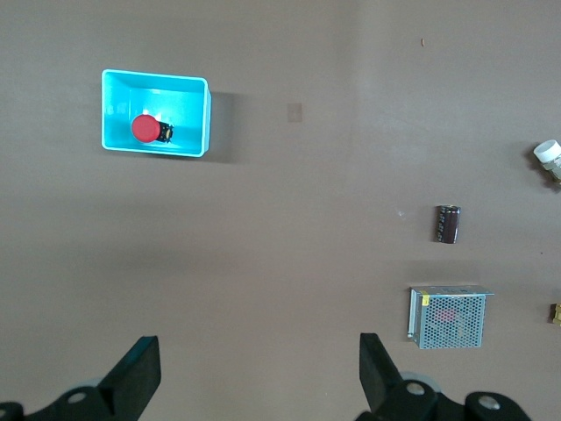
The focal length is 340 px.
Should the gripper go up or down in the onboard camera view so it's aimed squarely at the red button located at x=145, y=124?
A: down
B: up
B
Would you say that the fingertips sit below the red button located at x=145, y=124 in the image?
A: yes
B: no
A
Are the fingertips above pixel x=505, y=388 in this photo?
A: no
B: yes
B
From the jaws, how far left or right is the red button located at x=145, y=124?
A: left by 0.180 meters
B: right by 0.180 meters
A
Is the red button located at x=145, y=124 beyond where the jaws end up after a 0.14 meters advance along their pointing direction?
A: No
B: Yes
B
